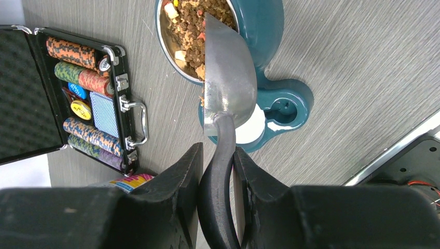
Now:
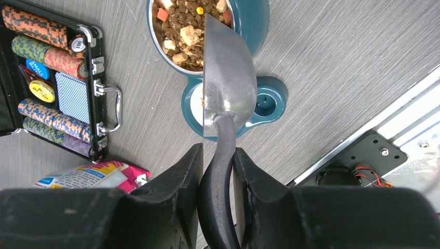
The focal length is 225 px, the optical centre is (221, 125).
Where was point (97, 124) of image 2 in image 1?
[126, 138]
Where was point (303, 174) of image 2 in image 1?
hidden
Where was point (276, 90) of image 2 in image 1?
[297, 93]
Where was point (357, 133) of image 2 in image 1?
[406, 139]
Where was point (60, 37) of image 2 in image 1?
[90, 59]
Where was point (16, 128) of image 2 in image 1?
[64, 144]
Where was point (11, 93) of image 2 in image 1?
[58, 113]
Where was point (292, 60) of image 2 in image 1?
[315, 58]
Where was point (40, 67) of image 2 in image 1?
[79, 88]
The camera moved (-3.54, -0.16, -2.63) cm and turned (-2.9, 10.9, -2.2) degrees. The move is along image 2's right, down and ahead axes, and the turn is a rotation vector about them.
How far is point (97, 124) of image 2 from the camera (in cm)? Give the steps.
Match in image 1: (126, 138)
Lens distortion: small
Corrected for the turn = (126, 138) rotated by (2.9, -10.9, 2.2) degrees = (70, 122)
Parallax in x = 70 - 97 = -27 px
Pixels from centre = 70 - 221 = -151 px
Depth = (focal length * move right - pixels from centre * move ahead) / parallax = (225 * (-3.54) - (-151) * (-2.63)) / (-27) = (-796.5 - 397.13) / (-27) = -1193.63 / (-27) = 44.2 cm
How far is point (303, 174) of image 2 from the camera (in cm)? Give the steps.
Match in image 1: hidden, so can't triangulate
Depth by eye: about 40.0 cm
